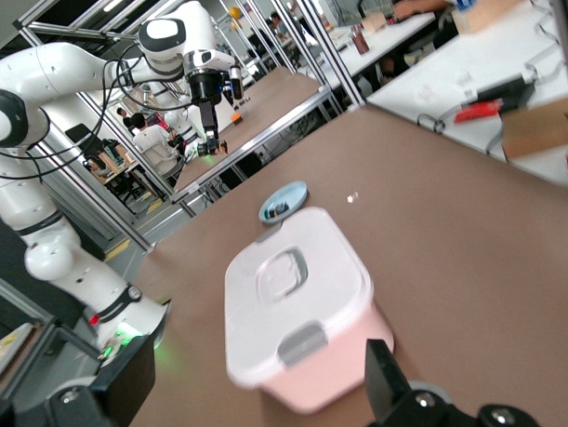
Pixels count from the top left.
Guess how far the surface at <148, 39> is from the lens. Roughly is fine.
I'd say 0.72m.
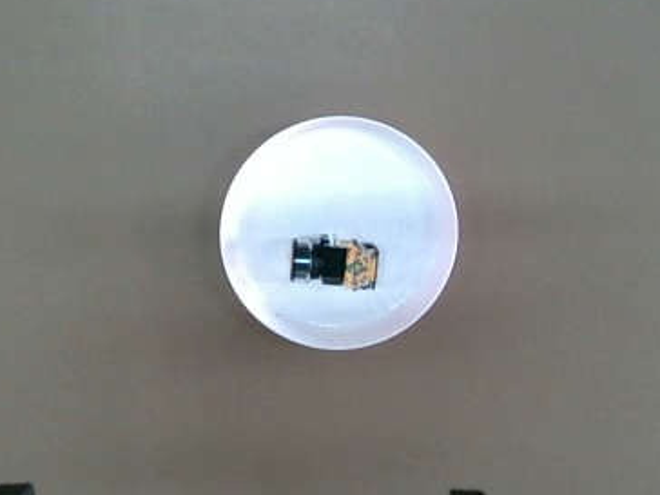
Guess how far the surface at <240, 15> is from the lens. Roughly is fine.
I'd say 0.53m.
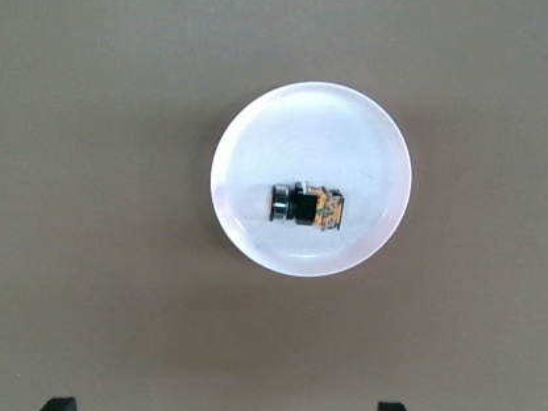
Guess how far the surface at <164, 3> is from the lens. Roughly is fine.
I'd say 0.44m.
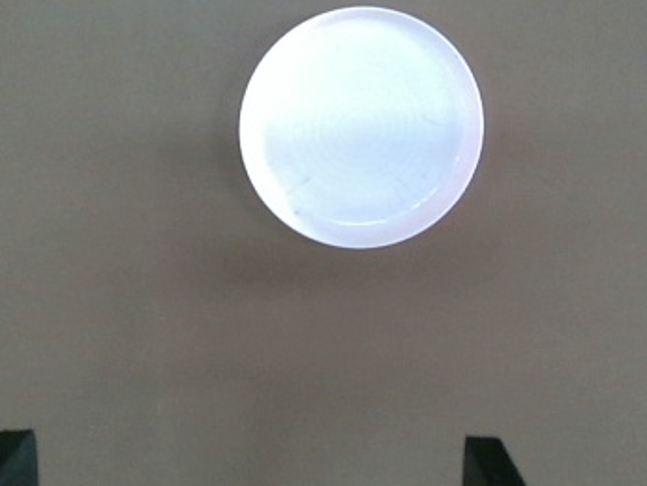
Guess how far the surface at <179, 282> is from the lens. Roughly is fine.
I'd say 0.60m.
